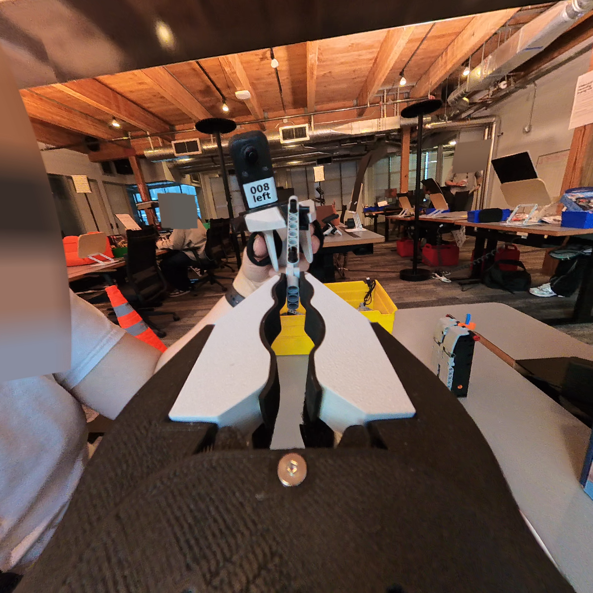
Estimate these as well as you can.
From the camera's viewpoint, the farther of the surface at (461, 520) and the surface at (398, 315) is the surface at (398, 315).
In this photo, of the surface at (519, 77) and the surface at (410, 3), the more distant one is the surface at (519, 77).
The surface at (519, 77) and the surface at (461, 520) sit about 24.9 ft from each other.
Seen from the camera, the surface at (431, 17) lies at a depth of 6.8 ft.
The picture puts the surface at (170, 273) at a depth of 11.2 ft.
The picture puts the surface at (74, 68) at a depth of 7.8 ft.
